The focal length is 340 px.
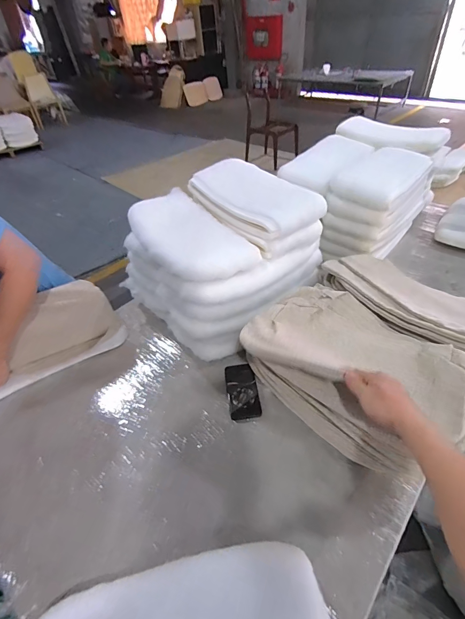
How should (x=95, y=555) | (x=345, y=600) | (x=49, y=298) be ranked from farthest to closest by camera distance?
(x=49, y=298) → (x=95, y=555) → (x=345, y=600)

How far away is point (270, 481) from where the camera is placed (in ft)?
2.33

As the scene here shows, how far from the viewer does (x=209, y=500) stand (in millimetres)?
695

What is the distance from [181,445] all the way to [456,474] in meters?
0.57

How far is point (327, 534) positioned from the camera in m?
0.64

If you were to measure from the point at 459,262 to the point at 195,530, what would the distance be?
4.183ft

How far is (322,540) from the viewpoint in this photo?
0.64 metres

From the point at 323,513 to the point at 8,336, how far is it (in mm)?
842

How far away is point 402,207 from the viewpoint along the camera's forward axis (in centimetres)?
116.7

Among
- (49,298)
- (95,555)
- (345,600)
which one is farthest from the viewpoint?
(49,298)

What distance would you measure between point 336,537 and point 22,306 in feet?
2.84

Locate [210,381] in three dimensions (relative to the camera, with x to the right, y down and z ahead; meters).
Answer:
(-0.060, 0.200, 0.938)

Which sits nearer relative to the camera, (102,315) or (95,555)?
(95,555)

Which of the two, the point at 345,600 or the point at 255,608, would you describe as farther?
the point at 345,600

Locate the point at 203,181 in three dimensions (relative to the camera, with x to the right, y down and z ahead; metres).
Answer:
(-0.095, -0.420, 1.101)

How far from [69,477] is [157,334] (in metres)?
0.47

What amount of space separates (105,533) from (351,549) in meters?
0.48

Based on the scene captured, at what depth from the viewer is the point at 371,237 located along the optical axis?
1070 millimetres

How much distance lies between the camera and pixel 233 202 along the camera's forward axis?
40.18 inches

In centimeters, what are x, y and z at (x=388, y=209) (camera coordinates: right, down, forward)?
(46.8, -29.8, 100.9)

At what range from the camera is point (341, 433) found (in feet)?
2.40

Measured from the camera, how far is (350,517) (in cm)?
65.7

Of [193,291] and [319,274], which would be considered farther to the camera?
[319,274]
